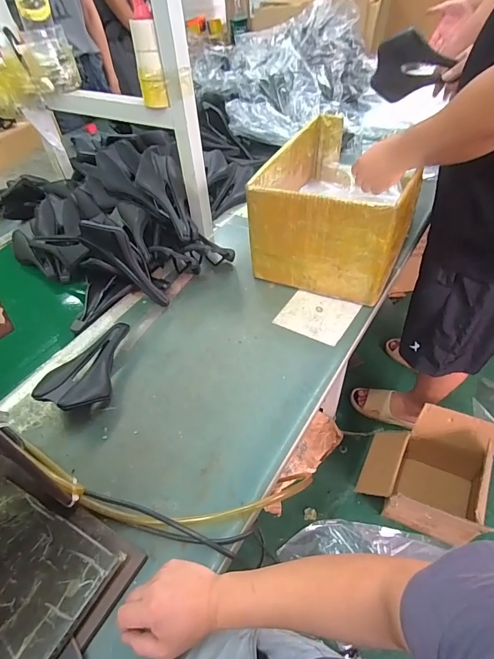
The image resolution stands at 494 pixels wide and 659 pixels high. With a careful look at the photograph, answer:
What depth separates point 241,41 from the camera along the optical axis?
165.9 cm

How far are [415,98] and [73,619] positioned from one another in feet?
5.49

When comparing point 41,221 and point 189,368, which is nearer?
point 189,368

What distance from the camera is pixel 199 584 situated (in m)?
0.41

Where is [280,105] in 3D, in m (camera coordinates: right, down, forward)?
(0.121, -0.797, 1.491)

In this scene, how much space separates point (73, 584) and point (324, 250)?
0.71 metres

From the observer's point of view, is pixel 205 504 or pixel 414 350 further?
pixel 414 350

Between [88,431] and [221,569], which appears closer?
[221,569]

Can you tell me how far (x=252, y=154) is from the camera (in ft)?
4.64

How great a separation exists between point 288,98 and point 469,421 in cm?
128.9

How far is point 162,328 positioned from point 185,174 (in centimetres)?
39.3

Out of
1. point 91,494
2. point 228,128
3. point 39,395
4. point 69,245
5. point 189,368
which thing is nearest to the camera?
point 91,494

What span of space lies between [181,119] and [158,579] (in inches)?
34.82

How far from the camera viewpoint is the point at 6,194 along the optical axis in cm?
110.9

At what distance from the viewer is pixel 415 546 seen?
1.10 m

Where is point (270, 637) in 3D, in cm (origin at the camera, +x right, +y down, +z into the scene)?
(3.2, 42.9, 45.2)

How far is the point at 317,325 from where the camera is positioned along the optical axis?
800 mm

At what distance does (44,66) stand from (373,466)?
4.785 ft

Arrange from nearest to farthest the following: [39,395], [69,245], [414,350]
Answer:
[39,395] < [69,245] < [414,350]

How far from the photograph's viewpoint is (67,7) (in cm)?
158.3

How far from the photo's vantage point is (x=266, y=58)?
1584mm

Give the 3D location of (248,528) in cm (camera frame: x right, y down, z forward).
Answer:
(0.2, 30.1, 51.3)

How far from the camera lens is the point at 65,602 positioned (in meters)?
0.41
